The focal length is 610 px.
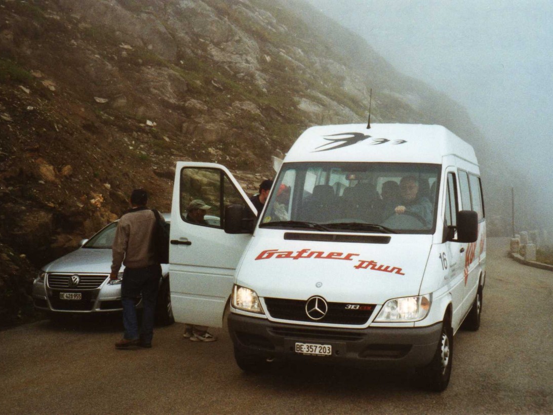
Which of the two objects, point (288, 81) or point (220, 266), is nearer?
point (220, 266)

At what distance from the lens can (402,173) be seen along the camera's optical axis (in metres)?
6.19

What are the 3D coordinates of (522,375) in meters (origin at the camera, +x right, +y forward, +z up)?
(2.53, 6.30, -1.72)

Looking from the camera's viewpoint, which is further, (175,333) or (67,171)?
(67,171)

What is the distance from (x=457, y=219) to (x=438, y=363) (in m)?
1.51

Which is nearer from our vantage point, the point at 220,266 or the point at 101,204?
the point at 220,266

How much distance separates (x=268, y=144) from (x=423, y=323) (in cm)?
2487

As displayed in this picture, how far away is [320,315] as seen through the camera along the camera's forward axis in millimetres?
5008

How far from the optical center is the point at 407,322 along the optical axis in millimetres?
4947

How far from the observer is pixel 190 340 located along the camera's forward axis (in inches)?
310

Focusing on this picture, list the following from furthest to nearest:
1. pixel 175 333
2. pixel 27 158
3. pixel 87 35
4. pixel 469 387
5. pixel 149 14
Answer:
pixel 149 14, pixel 87 35, pixel 27 158, pixel 175 333, pixel 469 387

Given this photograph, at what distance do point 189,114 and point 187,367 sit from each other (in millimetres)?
21854

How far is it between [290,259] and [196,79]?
1070 inches

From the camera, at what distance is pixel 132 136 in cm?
2269

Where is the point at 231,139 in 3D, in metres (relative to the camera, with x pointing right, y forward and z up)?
(-2.02, 27.61, 3.08)

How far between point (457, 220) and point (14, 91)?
548 inches

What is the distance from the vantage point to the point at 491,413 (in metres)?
5.05

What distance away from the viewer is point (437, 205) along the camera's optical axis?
234 inches

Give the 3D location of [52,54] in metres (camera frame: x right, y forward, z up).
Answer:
(-8.57, 23.42, 5.83)

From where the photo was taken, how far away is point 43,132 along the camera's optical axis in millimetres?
15092

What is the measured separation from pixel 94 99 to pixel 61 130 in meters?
8.39

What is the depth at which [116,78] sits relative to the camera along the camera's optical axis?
2568 cm

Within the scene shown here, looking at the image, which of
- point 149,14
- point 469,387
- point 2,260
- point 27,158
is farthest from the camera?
point 149,14
